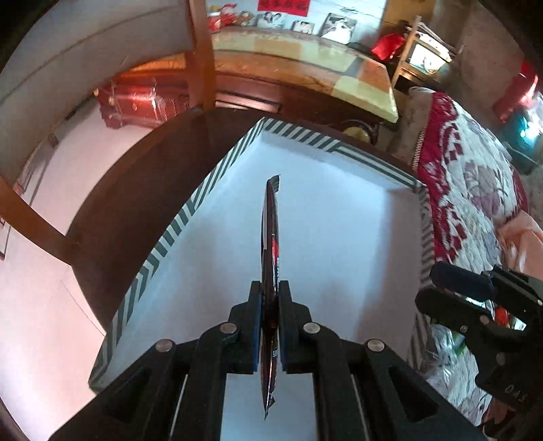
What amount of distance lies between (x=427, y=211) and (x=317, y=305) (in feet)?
0.533

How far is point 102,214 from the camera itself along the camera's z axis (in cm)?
18.9

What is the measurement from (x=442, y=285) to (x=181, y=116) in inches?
15.64

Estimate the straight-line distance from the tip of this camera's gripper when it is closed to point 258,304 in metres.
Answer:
0.034

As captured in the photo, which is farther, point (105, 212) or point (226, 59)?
point (226, 59)

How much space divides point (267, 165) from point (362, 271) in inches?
5.95

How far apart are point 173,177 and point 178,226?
97 millimetres

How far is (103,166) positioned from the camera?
78.0cm

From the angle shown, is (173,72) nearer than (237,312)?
No

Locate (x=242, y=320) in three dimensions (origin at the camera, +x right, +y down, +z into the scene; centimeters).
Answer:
(-1.2, 3.8, 8.6)

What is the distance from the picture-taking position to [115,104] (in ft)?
2.302

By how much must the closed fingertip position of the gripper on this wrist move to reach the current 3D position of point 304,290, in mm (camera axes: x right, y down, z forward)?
(30, 12, 36)

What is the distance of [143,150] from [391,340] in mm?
372

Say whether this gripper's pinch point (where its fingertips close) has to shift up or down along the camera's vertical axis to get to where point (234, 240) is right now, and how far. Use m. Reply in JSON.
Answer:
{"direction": "up", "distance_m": 0.030}

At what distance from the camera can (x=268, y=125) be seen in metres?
0.232

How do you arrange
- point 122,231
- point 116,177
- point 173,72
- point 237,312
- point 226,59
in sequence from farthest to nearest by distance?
1. point 173,72
2. point 226,59
3. point 116,177
4. point 122,231
5. point 237,312

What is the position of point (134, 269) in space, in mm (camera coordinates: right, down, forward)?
(-129, 33, 168)

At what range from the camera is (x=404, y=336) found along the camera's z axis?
0.146 m

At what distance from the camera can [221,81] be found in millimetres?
476

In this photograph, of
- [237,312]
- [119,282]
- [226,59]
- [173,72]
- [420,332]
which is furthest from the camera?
[173,72]

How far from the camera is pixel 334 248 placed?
0.188 m

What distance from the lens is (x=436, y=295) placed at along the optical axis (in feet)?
0.282

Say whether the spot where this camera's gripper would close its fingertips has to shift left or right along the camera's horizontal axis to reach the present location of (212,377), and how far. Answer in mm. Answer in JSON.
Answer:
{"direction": "left", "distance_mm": 17}

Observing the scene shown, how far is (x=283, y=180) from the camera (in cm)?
21.9

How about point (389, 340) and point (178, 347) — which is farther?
point (389, 340)

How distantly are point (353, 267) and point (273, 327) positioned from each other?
11.2cm

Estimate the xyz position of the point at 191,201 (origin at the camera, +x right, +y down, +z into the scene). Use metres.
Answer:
(-0.064, -0.027, 0.163)
